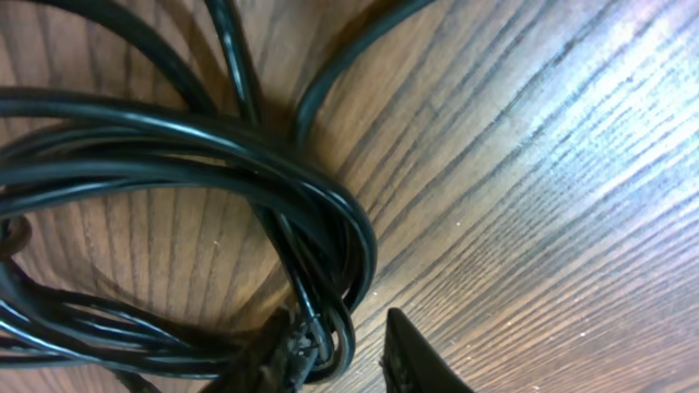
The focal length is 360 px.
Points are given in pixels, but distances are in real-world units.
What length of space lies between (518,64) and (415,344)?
6.2 cm

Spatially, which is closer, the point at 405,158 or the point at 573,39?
the point at 573,39

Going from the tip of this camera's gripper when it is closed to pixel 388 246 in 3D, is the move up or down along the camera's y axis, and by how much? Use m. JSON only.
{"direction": "up", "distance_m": 0.019}

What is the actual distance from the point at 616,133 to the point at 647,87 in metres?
0.01

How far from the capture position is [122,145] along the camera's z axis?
0.08 m

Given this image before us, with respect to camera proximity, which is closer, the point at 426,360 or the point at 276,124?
the point at 426,360

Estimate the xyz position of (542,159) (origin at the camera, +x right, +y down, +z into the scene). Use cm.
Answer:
(4.8, -0.9, 8.7)

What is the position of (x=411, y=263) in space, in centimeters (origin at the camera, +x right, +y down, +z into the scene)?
(2.1, 2.2, 11.4)

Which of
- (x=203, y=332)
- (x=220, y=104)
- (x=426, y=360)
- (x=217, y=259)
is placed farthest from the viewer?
(x=203, y=332)

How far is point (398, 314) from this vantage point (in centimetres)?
8.6

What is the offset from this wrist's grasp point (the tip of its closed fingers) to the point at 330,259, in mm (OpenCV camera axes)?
(-4, -17, 2)

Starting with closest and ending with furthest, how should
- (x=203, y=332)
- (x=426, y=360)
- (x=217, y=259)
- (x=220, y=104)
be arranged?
(x=426, y=360), (x=220, y=104), (x=217, y=259), (x=203, y=332)

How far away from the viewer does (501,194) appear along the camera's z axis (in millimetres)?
95

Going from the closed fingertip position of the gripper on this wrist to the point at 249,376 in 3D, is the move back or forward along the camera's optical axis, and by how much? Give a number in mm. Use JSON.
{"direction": "back", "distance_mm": 36}

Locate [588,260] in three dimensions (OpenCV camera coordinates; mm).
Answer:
(73, 20, 105)

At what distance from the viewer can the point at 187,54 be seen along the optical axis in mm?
80

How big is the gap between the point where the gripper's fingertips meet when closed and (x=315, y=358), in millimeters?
31

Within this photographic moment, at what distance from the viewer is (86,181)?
82mm

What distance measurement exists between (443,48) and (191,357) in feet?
0.49

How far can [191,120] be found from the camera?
7.0cm

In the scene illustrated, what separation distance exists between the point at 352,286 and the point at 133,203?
7.3 cm

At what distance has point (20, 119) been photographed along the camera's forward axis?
0.09 metres

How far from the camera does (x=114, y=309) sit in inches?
5.43

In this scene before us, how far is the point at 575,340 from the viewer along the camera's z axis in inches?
5.09

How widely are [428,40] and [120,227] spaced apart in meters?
0.11

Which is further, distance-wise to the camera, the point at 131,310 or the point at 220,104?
the point at 131,310

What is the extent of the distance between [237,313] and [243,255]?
3.6 centimetres
